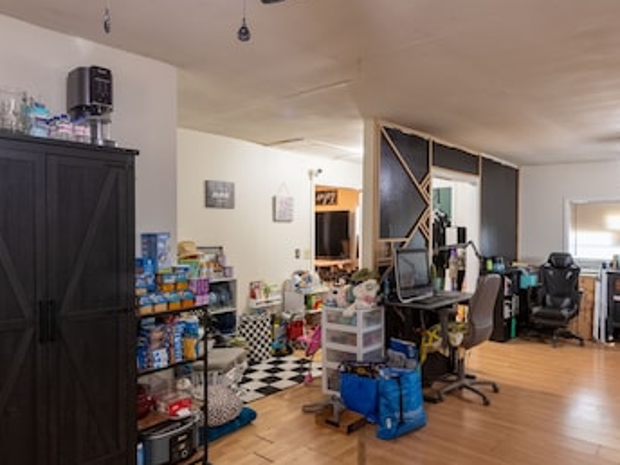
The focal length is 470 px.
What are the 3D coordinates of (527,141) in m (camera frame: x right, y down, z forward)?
(2.45, -1.01, 5.14)

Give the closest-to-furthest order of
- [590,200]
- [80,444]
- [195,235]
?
1. [80,444]
2. [195,235]
3. [590,200]

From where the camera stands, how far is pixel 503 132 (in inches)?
186

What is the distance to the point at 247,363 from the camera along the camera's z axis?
501cm

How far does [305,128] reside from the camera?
15.3 ft

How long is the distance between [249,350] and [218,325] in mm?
521

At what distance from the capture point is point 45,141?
84.3 inches

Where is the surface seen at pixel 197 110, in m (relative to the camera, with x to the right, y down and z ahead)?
(-0.93, -1.01, 4.07)

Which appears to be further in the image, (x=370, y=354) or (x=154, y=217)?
(x=370, y=354)

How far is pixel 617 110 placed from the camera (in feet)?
12.4

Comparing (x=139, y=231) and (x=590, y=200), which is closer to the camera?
(x=139, y=231)

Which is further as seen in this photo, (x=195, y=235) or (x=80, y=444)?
(x=195, y=235)

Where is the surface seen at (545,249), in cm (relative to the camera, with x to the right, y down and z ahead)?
(358, 27, 686)

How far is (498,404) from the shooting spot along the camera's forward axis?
3766mm

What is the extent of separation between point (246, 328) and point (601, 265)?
4976 millimetres

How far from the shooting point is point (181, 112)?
412cm

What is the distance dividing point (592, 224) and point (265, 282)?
4740 mm

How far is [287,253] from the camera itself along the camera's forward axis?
5.81 m

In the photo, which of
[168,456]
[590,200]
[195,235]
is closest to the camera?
[168,456]

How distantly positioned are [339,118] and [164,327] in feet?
7.96

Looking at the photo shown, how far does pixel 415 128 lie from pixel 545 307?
3029 millimetres

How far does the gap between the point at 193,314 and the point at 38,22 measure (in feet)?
5.61

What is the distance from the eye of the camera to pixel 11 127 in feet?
7.15
